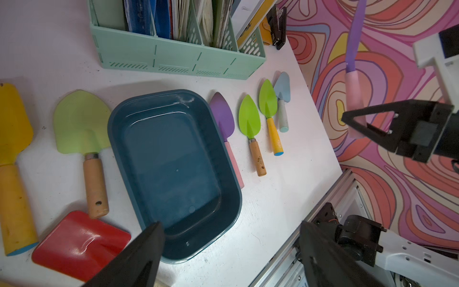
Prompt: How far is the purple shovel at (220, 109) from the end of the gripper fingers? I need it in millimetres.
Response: 312 millimetres from the fingertips.

